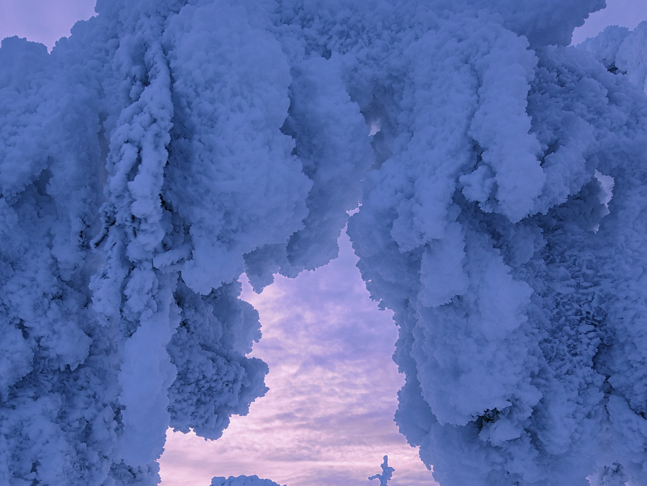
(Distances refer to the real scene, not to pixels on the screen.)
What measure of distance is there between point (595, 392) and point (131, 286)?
255 centimetres

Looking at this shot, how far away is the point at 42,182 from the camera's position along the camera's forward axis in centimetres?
368

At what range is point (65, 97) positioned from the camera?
3.56 metres

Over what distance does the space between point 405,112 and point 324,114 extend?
51 centimetres

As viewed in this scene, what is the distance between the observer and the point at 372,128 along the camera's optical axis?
4.51m

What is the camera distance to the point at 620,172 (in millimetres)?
3823

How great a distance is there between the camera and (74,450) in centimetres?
329

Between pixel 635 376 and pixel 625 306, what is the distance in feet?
1.22

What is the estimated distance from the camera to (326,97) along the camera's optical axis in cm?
375

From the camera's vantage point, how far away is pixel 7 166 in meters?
3.37

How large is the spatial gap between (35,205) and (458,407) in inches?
104

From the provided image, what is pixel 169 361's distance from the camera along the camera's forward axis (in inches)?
129

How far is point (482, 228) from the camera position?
142 inches

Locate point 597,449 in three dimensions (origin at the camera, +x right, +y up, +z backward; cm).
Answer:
(144, -112, -334)

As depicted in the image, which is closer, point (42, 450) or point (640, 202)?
point (42, 450)

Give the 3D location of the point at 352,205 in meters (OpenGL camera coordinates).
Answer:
(0.16, 0.19, -4.08)

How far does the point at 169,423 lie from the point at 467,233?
6.64ft

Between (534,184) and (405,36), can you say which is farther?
(405,36)

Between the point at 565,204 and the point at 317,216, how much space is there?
56.4 inches

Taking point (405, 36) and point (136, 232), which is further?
point (405, 36)

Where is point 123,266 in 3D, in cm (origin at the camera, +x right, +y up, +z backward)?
(-113, -15, -344)
